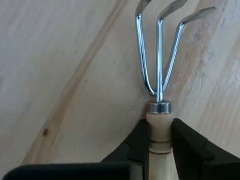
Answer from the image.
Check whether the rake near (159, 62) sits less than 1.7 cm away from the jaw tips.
no
